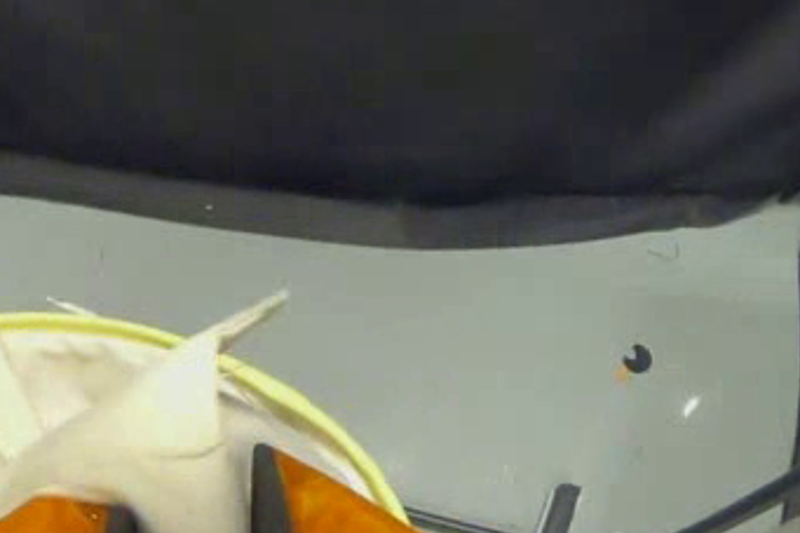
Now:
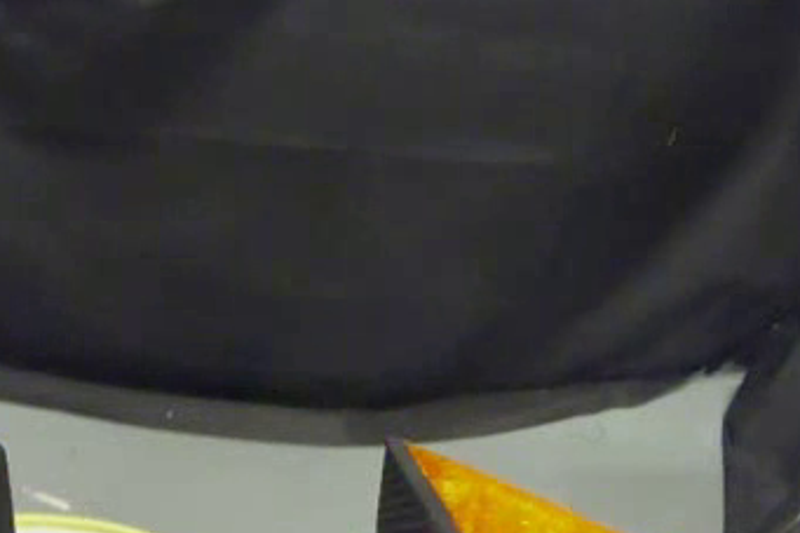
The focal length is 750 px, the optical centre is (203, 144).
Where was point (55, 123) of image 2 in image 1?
out of view
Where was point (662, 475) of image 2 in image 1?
[736, 310]
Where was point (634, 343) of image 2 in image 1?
[716, 151]
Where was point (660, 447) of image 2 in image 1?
[735, 277]
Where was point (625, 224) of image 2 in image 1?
[712, 15]
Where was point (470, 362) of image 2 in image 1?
[537, 162]
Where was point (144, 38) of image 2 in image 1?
out of view
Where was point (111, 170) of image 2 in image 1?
out of view
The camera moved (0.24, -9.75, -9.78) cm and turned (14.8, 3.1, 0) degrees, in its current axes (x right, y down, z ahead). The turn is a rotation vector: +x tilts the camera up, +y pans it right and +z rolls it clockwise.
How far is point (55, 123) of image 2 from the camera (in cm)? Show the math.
In image 1: out of view, so can't triangulate
Estimated depth ~ 95.3 cm
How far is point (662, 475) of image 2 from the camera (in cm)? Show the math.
In image 1: (736, 310)
Lens distortion: too large to triangulate
Estimated depth ~ 92.0 cm
